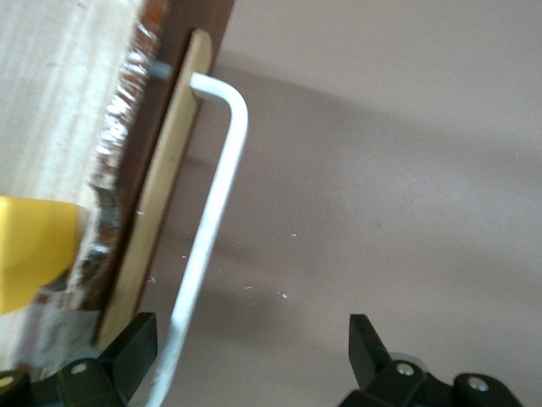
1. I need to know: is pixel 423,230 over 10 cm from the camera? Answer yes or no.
yes
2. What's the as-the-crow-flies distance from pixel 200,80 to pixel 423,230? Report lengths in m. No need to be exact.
0.23
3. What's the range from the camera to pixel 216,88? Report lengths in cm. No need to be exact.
15
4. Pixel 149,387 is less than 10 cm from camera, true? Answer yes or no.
no
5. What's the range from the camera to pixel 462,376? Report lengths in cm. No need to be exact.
10
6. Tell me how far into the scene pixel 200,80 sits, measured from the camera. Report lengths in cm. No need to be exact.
15
